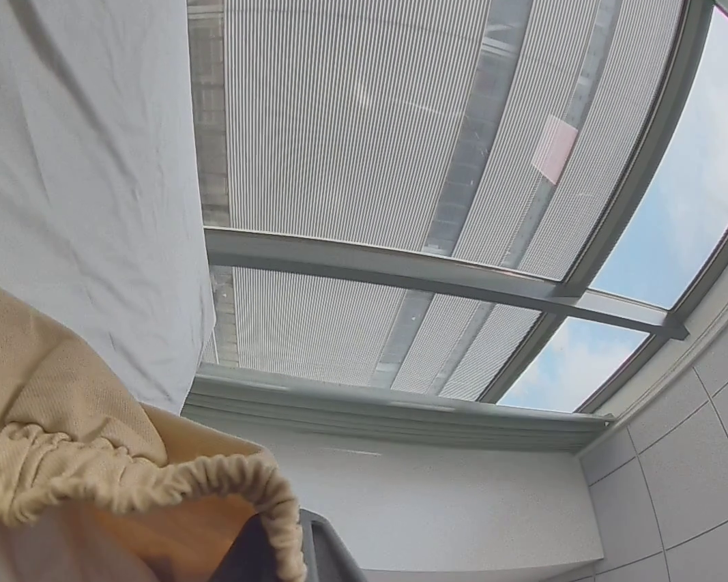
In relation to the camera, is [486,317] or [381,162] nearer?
[381,162]

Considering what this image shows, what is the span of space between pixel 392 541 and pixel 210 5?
2.472 meters

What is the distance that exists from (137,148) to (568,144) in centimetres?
140.0

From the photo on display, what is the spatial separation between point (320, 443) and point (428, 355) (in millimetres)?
836

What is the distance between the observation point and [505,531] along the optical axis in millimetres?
1870

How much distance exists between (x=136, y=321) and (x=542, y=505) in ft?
8.415

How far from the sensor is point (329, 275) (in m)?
1.406

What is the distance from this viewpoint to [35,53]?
29.7 cm

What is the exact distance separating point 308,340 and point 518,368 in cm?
119.5

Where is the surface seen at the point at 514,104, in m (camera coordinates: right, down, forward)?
(0.533, -0.637, 1.146)

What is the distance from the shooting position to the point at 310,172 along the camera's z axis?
1.272 meters

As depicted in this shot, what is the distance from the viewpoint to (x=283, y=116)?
44.30 inches

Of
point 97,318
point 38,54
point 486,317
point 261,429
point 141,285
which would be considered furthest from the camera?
point 261,429

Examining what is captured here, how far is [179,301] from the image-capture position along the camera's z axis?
1.036 metres

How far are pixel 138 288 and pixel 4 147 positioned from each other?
1.628 feet

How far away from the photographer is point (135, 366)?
73.7 cm

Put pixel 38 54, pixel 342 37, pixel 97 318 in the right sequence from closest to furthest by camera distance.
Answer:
pixel 38 54 < pixel 97 318 < pixel 342 37

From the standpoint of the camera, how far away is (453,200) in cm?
138.3

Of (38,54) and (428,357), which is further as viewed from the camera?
(428,357)

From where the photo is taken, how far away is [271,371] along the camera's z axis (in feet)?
5.918

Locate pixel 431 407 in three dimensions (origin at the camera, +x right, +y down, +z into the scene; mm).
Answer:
(379, 617, 1871)

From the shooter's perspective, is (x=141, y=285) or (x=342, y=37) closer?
(x=141, y=285)

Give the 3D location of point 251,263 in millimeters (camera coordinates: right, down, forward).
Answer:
(-440, -116, 1354)
